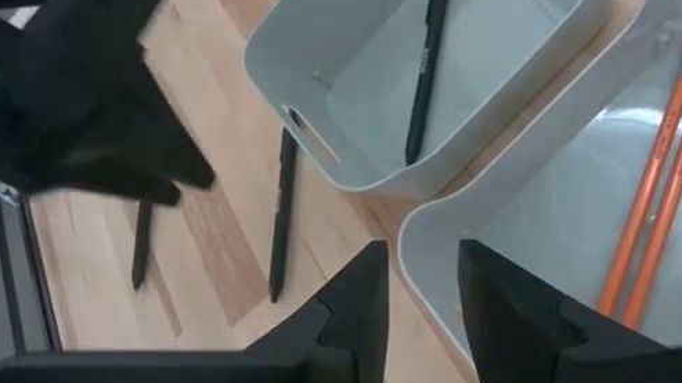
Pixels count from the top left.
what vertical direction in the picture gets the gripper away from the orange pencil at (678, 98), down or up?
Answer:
Down.
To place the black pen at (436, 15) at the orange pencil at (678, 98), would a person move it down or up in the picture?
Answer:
Down.
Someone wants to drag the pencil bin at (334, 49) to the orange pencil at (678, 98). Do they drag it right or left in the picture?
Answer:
Right.
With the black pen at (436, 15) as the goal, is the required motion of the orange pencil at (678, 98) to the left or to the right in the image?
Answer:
Left.
